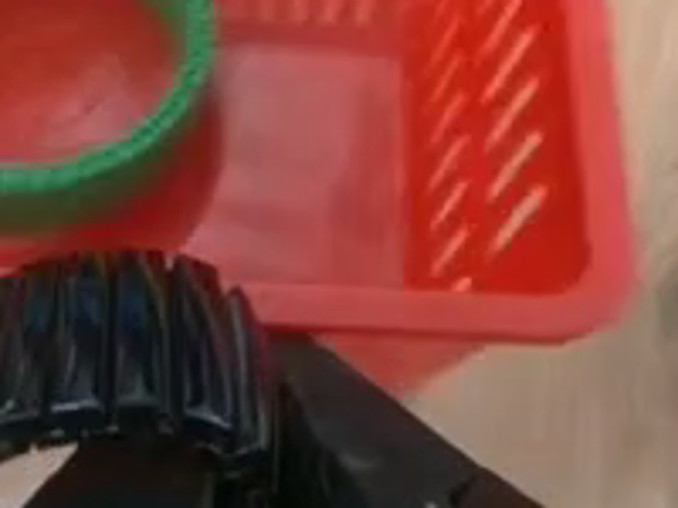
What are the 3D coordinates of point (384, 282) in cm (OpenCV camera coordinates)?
(0.6, 0.4, 16.8)

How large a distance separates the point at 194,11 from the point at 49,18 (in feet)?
0.12

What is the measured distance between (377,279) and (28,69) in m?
0.07

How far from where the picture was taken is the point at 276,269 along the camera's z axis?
0.17 meters

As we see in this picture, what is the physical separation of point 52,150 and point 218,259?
0.110 feet

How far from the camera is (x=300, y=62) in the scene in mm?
184

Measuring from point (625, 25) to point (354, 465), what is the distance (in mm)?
136

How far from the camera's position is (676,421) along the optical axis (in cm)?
16.4

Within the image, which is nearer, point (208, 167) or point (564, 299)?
point (564, 299)

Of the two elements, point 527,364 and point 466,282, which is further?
point 527,364

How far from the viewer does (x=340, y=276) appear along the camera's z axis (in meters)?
0.17

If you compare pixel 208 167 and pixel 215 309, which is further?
pixel 208 167

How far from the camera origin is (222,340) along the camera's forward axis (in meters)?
0.09

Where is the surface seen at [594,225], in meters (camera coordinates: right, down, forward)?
(0.024, -0.003, 0.112)

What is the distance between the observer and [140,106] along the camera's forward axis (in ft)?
0.58

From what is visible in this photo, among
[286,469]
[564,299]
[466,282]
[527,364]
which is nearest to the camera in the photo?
[286,469]

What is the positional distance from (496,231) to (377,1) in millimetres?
67

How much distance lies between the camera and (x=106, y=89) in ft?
0.59

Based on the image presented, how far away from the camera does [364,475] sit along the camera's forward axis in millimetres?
76

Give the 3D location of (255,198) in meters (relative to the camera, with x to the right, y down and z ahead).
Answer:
(-0.014, -0.009, 0.173)

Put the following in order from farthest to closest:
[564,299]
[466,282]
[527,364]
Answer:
1. [527,364]
2. [466,282]
3. [564,299]

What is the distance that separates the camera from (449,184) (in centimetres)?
15.6

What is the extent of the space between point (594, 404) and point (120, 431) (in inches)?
3.92
